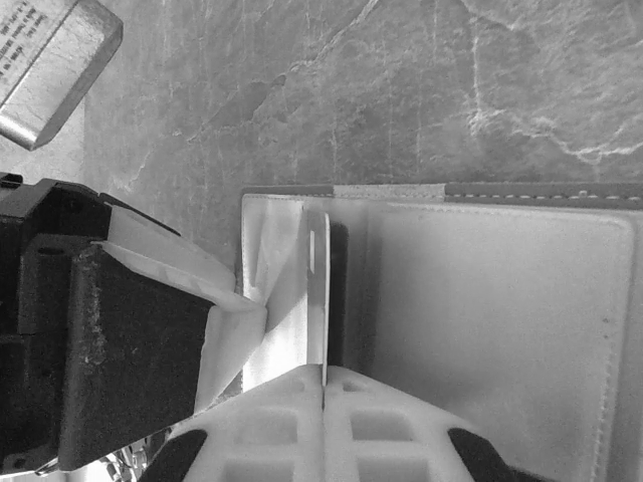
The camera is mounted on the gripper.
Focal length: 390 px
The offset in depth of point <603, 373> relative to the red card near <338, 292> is -0.049m.
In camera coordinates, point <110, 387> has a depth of 0.102m.
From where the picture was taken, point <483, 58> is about 0.091m away.
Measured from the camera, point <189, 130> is 0.220m away.
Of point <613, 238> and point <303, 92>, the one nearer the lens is point <613, 238>.
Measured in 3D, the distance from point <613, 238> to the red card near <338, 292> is 0.070m.
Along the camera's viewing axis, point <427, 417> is 0.067m out.
